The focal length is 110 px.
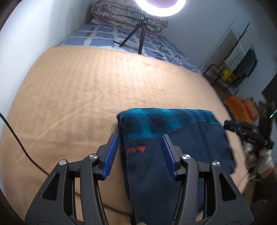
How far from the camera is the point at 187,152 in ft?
0.428

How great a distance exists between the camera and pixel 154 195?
0.275 ft

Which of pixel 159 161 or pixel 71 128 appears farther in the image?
pixel 71 128

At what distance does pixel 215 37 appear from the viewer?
127.6cm

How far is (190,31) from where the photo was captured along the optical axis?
1220 millimetres

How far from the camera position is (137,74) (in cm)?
34.0

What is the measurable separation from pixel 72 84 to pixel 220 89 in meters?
2.772

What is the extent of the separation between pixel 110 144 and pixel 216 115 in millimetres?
511

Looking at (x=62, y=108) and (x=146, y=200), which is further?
(x=62, y=108)

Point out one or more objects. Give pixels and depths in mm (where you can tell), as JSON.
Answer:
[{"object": "black cable", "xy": [20, 143]}, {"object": "clothes rack", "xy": [239, 59]}, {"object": "tan blanket", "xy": [83, 90], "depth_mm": 226}, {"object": "tripod", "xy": [142, 34], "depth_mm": 391}]

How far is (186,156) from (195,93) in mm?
444

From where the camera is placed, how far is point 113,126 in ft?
0.675

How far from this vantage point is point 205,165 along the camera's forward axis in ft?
0.207

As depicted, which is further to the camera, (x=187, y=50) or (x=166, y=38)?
(x=187, y=50)

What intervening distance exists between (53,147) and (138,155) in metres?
0.153

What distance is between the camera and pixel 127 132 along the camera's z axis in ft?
0.438

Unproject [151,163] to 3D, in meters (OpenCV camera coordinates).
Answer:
(0.015, 0.060, 0.109)

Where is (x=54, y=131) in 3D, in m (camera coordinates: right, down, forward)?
(-0.156, 0.040, 0.152)
